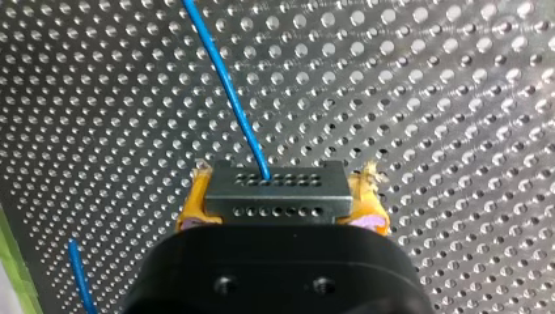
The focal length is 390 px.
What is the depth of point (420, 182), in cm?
30.5
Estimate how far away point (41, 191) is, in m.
0.442
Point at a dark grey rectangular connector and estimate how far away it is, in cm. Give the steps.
Location: (305, 196)
Edge pixels: (207, 192), (350, 192)
Apparent span = 350 - 207 = 143 px
Real span: about 4.3 cm
Depth = focal length * real span / apparent span = 390 * 4.3 / 143 = 11.7 cm
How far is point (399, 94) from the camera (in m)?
0.281
